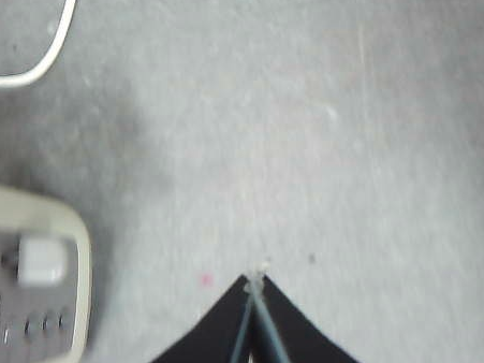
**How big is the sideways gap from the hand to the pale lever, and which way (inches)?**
left 4.8 inches

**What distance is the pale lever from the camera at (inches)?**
10.6 inches

